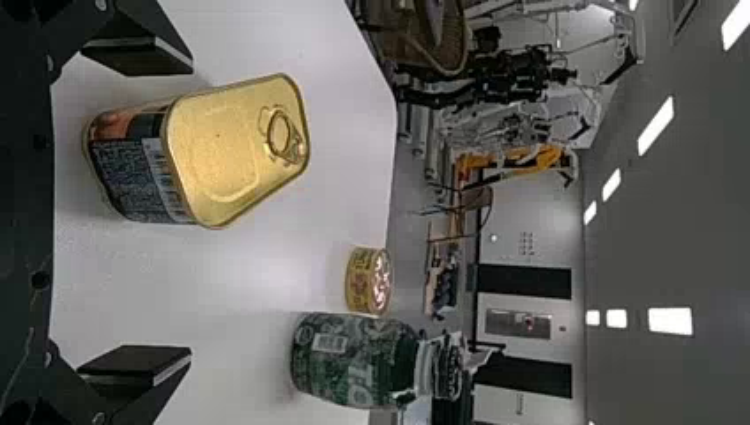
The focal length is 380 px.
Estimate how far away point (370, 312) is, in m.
0.41
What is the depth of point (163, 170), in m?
0.14
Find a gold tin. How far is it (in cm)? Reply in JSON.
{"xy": [193, 154], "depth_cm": 15.1}
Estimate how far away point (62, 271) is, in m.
0.15
